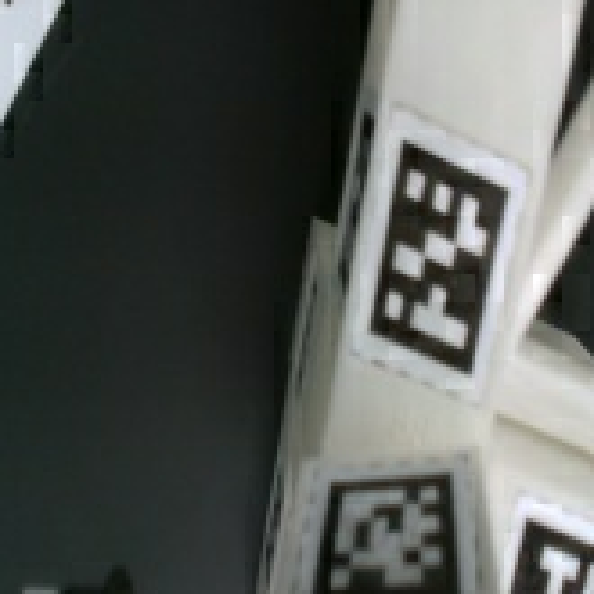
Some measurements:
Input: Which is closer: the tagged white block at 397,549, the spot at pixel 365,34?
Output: tagged white block at 397,549
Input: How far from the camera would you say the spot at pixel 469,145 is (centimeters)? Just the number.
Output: 9.6
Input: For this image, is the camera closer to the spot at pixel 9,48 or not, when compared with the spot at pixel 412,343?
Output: No
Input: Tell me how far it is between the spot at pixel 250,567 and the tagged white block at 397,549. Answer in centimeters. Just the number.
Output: 14.7
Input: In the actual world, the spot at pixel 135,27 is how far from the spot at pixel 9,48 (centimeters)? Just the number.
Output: 3.9
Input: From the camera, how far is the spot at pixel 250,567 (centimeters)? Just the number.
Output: 21.8
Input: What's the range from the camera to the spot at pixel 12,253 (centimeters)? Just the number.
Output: 20.0
